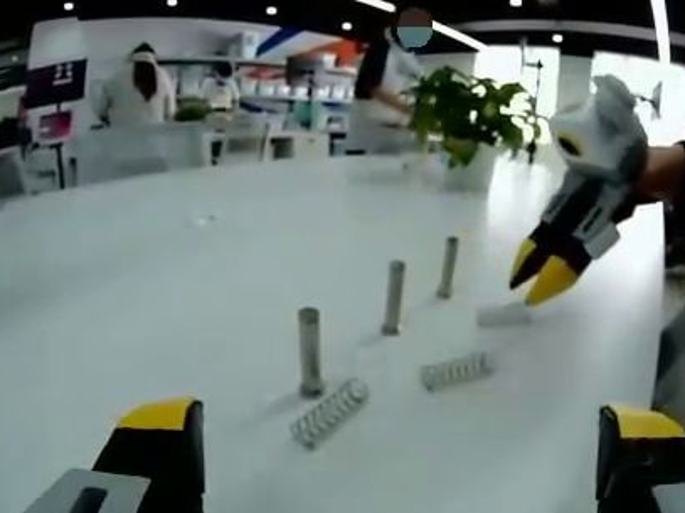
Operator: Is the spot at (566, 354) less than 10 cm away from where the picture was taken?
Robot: No
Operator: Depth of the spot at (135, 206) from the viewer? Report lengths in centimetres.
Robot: 62.8 cm
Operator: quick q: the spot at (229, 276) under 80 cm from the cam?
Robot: Yes
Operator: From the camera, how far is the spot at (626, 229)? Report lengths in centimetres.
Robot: 60.2 cm
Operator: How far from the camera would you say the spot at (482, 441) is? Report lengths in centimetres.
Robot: 16.8 cm
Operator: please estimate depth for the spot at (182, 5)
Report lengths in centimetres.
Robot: 370.8 cm
